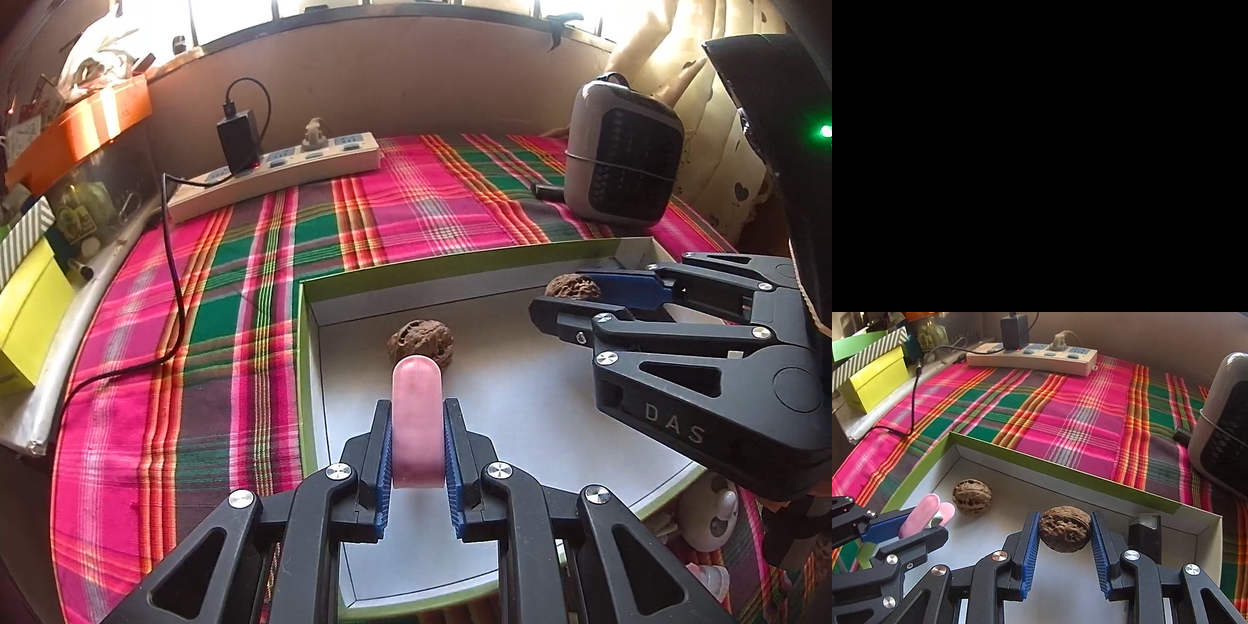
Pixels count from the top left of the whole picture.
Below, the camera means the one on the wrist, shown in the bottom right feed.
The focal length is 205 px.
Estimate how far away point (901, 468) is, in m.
0.18
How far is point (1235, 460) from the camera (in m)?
0.14
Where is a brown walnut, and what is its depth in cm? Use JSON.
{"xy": [1065, 528], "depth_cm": 10.2}
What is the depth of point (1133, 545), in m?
0.12
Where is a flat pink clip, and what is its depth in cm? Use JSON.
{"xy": [919, 515], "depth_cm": 10.9}
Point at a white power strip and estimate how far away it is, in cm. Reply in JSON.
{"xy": [1031, 356], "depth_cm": 30.8}
